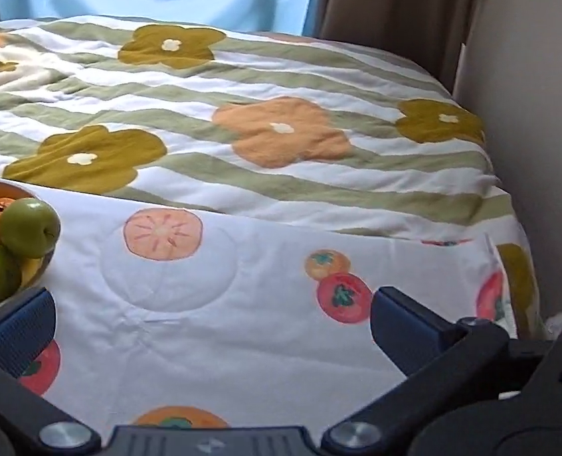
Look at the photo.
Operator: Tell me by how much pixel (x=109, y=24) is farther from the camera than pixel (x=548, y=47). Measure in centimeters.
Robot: Looks like 26.9 cm.
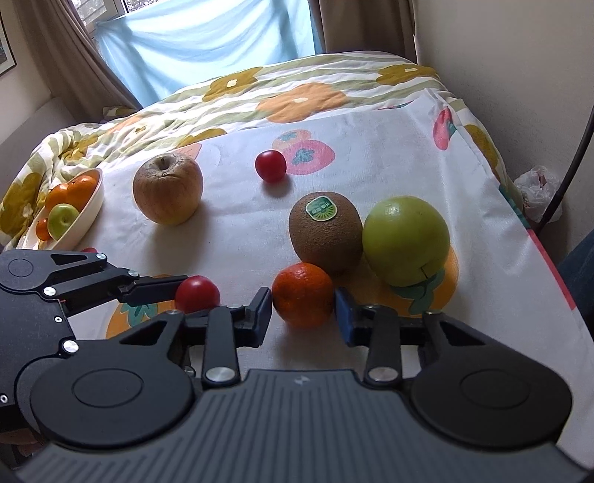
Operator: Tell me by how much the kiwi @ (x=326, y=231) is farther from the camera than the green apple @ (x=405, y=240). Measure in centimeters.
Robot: Looks like 2.6 cm.
